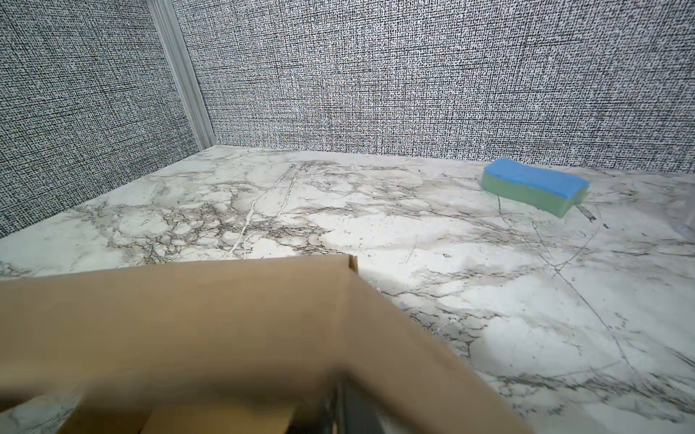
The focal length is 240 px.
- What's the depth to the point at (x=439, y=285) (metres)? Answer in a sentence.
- From the viewpoint of this photo, the point at (x=439, y=285) is 0.240 m away.
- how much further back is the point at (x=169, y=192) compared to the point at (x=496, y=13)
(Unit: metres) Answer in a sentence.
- Along the optical axis, the point at (x=169, y=192) is offset behind the point at (x=496, y=13) by 0.072 m.
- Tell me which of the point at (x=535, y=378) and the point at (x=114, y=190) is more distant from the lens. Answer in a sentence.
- Of the pair the point at (x=535, y=378) and the point at (x=114, y=190), the one farther out is the point at (x=114, y=190).
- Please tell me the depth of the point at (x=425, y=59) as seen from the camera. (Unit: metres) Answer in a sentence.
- Seen from the camera, the point at (x=425, y=59) lies at a depth of 0.472 m.
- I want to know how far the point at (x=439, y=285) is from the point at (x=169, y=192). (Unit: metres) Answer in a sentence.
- The segment joining the point at (x=439, y=285) and the point at (x=169, y=192) has a length of 0.500 m.
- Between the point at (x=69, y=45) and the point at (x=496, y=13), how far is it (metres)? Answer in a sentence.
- In the real scene, the point at (x=496, y=13) and the point at (x=69, y=45) are separated by 0.807 m, point to point.
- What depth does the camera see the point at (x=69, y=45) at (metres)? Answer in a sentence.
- Looking through the camera, the point at (x=69, y=45) is about 0.485 m away.
